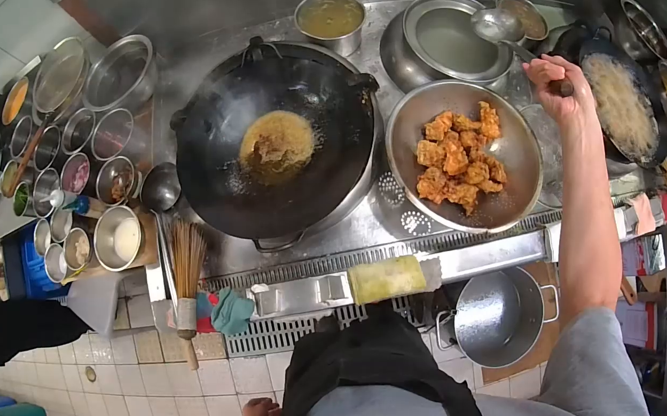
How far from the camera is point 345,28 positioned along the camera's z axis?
31.78 inches

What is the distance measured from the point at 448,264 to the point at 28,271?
5.636 ft

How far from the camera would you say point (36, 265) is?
1024 mm

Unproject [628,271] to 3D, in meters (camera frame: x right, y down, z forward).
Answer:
(1.275, 0.226, 0.968)

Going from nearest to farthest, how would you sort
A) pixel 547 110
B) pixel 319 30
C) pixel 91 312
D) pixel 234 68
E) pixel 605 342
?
pixel 605 342
pixel 547 110
pixel 234 68
pixel 319 30
pixel 91 312

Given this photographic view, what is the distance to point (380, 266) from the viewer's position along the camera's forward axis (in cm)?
71.1

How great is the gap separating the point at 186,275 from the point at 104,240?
0.271m

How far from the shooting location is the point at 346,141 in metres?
0.707

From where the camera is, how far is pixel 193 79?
0.920 meters

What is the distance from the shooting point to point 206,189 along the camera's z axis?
0.703 meters

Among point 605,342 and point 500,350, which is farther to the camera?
point 500,350

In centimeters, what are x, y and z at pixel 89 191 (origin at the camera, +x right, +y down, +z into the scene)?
(-67.7, -6.5, 73.1)

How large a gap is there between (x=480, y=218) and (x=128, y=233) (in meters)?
0.902

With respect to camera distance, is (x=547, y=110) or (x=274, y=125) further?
(x=274, y=125)

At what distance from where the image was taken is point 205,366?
1452 millimetres

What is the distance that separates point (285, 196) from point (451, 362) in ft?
4.183

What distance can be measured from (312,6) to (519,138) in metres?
0.677

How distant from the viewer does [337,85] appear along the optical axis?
742 mm

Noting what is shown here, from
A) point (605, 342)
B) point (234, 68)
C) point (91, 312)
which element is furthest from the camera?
point (91, 312)

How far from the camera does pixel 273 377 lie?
1410mm

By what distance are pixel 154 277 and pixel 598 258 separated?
0.944 meters

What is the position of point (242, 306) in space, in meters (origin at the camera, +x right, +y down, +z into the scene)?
(-0.207, 0.220, 0.700)
